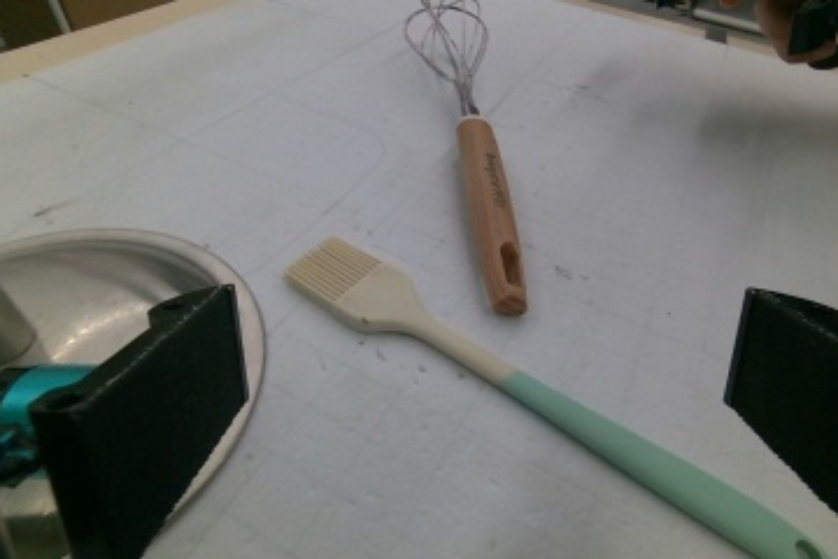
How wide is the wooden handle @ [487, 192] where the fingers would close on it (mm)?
18
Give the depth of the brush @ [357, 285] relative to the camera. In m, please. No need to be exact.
0.20
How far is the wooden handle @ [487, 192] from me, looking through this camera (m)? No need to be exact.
0.23
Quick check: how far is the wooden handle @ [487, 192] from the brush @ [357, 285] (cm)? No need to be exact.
8
